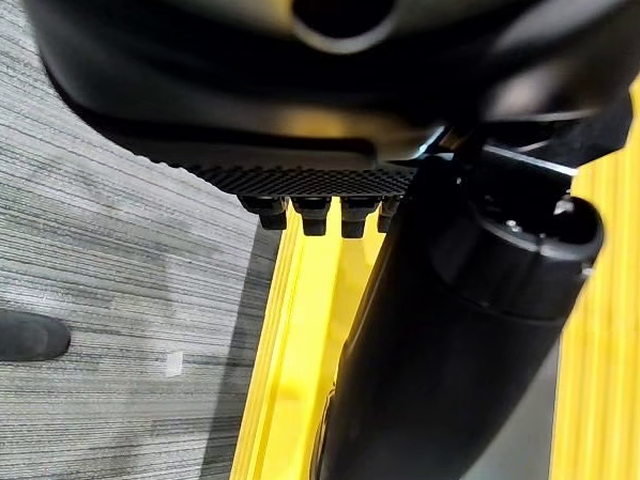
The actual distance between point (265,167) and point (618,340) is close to 10.4 inches.
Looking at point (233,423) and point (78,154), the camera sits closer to point (78,154).
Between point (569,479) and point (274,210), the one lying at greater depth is point (569,479).
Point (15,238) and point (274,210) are 20.0 inches apart.
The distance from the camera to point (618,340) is 8.0 inches.
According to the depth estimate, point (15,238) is 18.4 inches from the camera.
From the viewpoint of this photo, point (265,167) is 2.9 inches away.
